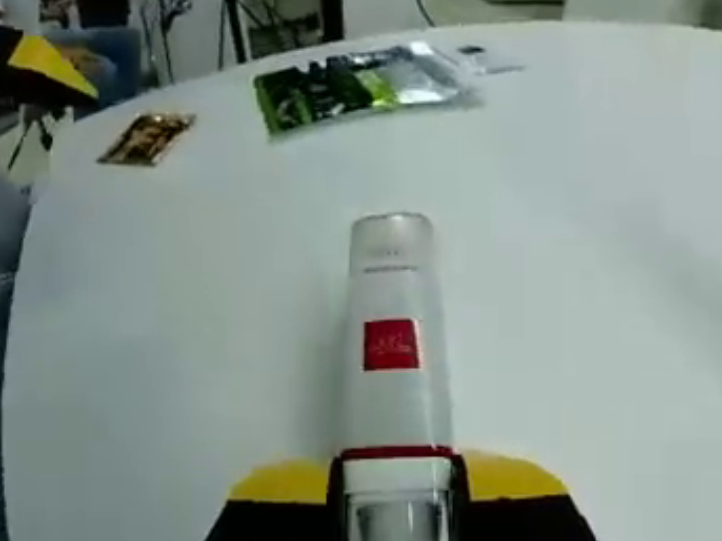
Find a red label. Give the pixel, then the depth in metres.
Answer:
[394, 348], 0.119 metres

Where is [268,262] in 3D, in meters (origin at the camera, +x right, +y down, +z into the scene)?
(-0.043, -0.004, 0.204)

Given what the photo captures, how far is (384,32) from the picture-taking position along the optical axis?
179.3cm

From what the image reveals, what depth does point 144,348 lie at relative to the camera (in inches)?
6.88

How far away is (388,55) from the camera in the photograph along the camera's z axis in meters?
0.361

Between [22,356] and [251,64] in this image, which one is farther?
[251,64]

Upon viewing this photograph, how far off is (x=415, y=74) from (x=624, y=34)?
0.363 m

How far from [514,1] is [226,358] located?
3.842m

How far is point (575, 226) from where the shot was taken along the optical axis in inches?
8.26

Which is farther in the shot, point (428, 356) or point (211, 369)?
point (211, 369)

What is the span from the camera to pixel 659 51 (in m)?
0.424

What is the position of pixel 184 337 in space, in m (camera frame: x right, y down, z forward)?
(-0.076, 0.029, 0.178)

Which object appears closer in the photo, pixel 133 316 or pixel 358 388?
pixel 358 388

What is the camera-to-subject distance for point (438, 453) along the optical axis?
100 mm

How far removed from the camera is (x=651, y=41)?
0.453m

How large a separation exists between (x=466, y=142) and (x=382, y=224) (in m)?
0.144

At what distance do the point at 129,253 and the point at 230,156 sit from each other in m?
0.092

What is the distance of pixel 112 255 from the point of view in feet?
0.704
